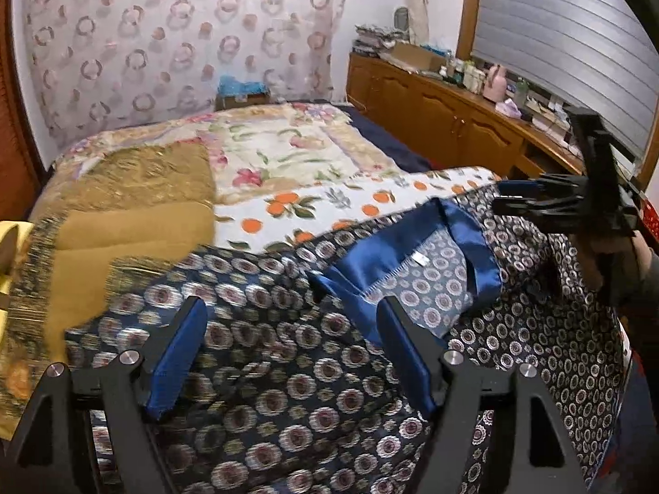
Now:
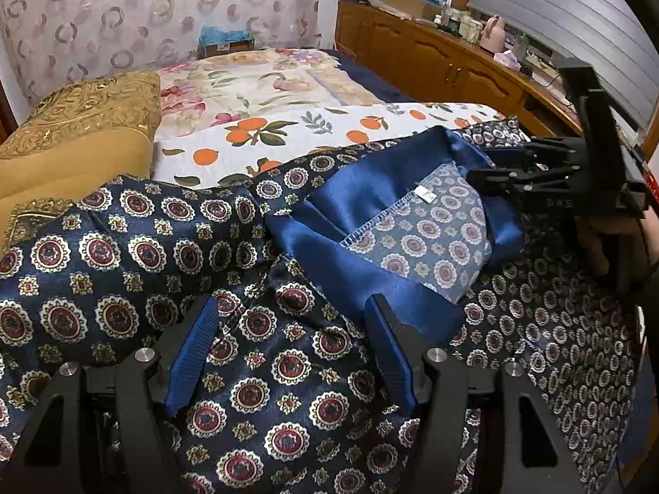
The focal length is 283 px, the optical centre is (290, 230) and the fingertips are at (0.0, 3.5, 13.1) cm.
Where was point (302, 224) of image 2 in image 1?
[330, 280]
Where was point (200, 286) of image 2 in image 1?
[271, 317]
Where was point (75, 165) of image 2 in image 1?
[160, 230]
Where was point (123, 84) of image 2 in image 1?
[182, 157]
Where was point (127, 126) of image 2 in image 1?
[196, 200]
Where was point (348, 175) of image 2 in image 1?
[363, 247]
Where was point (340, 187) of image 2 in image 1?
[357, 256]
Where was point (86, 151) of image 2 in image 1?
[168, 220]
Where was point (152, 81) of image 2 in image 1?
[205, 158]
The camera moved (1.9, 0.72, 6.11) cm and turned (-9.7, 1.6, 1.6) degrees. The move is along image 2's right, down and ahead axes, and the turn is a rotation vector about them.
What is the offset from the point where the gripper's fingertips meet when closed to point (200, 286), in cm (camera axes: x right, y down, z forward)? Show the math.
In image 1: (271, 317)
Lens distortion: small
Without the rotation = (271, 317) rotated by (9.7, -1.6, -1.6) degrees = (266, 267)
Disparity in x = 266 − 200 = 66 px
Pixels from centre = 266 − 290 = -24 px
Depth = (focal length × move right − pixels from centre × move ahead) ÷ disparity = (283 × 1.9 − (-24) × 6.11) ÷ 66 = (537.7 − (-146.64)) ÷ 66 = 684.34 ÷ 66 = 10.4 cm
Right of the camera ≈ -3.5 cm
Down from the camera ≈ 2.2 cm
Offset = (right, down, depth) − fingertips = (-3.5, 2.2, 10.4) − (0.0, 3.5, 13.1) = (-3.5, -1.3, -2.7) cm
Between the fingers? no
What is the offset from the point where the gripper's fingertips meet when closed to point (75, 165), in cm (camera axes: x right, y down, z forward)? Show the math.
In image 1: (160, 230)
Lens distortion: too large to triangulate
Depth by eye ≈ 11.2 cm
Right of the camera ≈ -11.2 cm
Down from the camera ≈ -3.4 cm
Offset = (right, down, depth) − fingertips = (-11.2, -3.4, 11.2) − (0.0, 3.5, 13.1) = (-11.2, -6.9, -1.9) cm
Between the fingers? no
